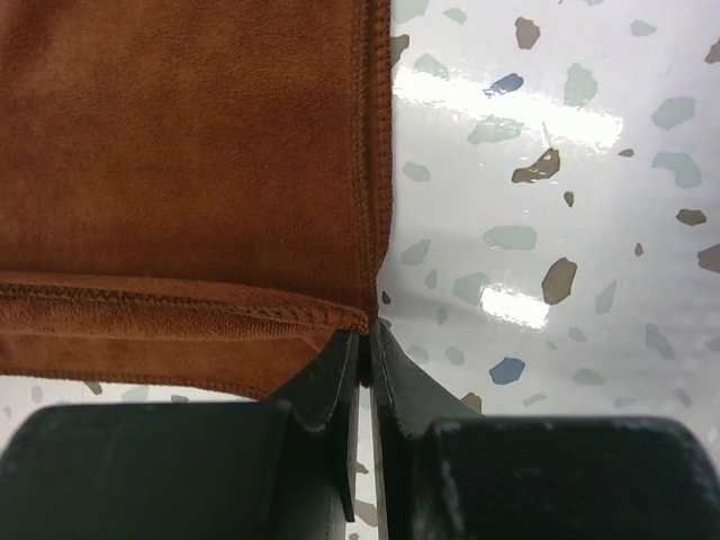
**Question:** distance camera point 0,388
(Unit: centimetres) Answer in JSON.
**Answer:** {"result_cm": 25.0}

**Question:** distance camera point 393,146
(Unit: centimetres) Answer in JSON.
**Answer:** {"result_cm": 17.9}

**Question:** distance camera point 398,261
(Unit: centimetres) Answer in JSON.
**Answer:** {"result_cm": 19.1}

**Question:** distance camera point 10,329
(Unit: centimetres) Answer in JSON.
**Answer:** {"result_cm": 17.3}

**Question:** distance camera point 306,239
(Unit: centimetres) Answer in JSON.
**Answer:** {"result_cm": 18.5}

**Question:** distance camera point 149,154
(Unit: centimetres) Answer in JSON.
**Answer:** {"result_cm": 18.8}

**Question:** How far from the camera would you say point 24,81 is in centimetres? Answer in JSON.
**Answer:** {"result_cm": 18.8}

